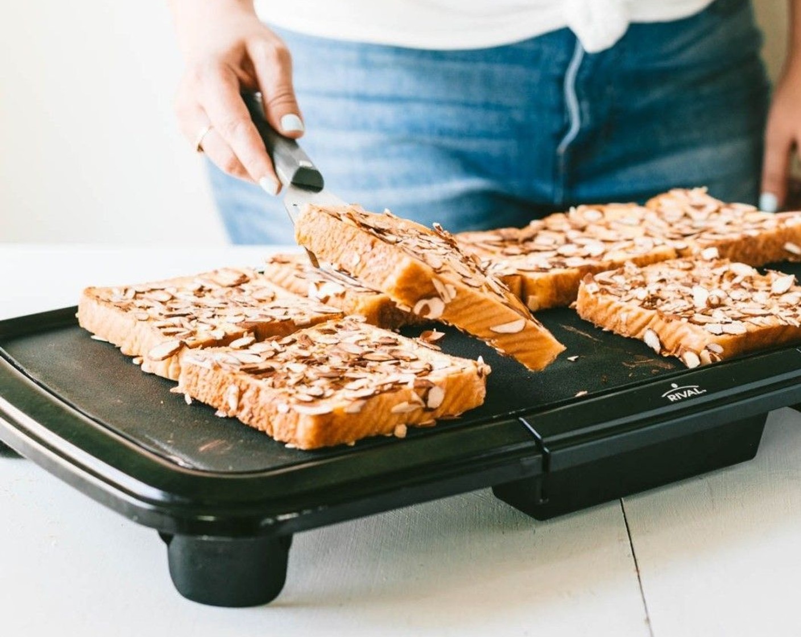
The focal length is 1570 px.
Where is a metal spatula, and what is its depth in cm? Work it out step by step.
Position in the image: (292, 168)
Edge pixels: (250, 93), (319, 266)
Span in pixels = √((319 - 250)² + (266 - 93)²) = 186 px
Actual span ≈ 9.9 cm
Depth = focal length · actual span / span in pixels = 1570 · 9.9 / 186 = 83.6 cm
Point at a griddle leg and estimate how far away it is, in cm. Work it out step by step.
Position in the image: (228, 569)
Edge pixels: (169, 564), (286, 570)
Span in pixels = √((286 - 169)² + (570 - 564)²) = 117 px
Actual span ≈ 4.9 cm
Depth = focal length · actual span / span in pixels = 1570 · 4.9 / 117 = 65.8 cm
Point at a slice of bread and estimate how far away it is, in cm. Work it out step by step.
Position in the image: (333, 384)
Edge pixels: (180, 384), (484, 384)
Span in pixels = 484 - 180 = 304 px
Actual span ≈ 13.9 cm
Depth = focal length · actual span / span in pixels = 1570 · 13.9 / 304 = 71.8 cm
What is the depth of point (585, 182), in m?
1.168
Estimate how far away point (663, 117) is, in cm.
118.6
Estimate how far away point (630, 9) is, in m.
1.103
